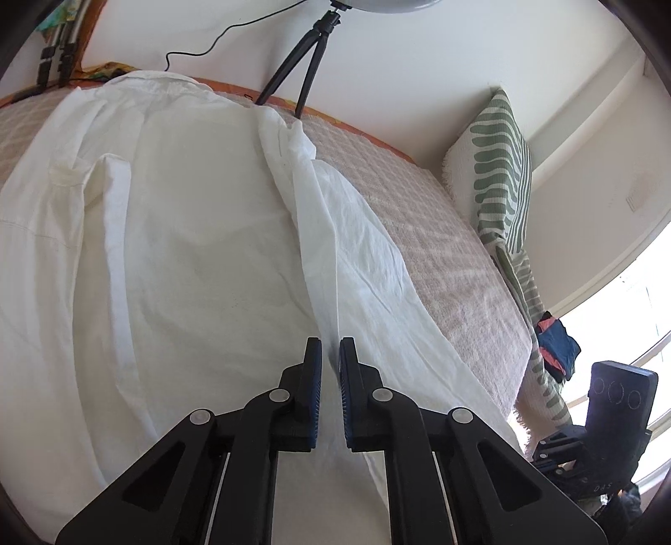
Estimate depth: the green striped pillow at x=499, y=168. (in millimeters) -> Approximately 581 millimeters.
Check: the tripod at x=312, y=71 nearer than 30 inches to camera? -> Yes.
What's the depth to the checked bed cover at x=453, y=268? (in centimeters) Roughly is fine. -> Approximately 36 centimeters.
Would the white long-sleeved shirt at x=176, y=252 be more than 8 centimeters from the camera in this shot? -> Yes.
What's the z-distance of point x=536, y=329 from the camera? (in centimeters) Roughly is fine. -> It's about 79 centimeters away.
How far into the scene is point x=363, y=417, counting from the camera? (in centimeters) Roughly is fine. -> Looks like 7 centimeters.
